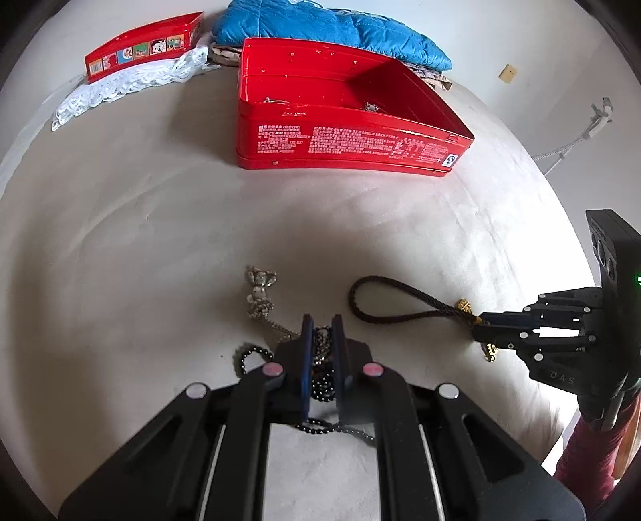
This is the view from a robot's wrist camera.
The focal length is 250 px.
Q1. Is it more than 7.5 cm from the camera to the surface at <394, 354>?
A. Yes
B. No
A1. A.

